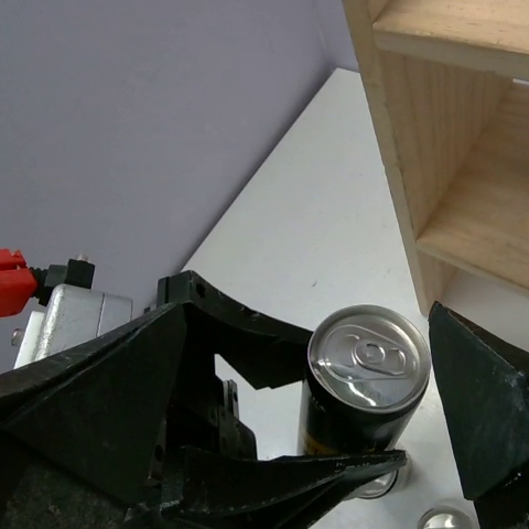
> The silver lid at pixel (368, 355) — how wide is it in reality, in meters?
0.053 m
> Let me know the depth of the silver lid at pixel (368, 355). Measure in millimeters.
Around 189 mm.
